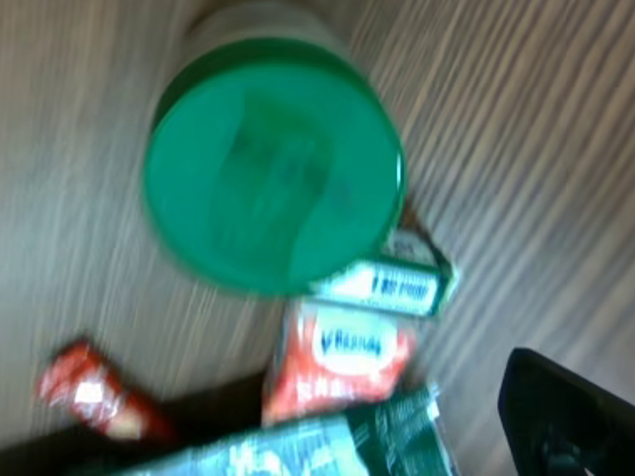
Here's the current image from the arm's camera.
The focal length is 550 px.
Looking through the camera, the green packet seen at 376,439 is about 25 centimeters away.
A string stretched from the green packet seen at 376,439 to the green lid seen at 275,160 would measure 18 centimeters.
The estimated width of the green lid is 6 centimeters.
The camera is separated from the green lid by 13 centimeters.
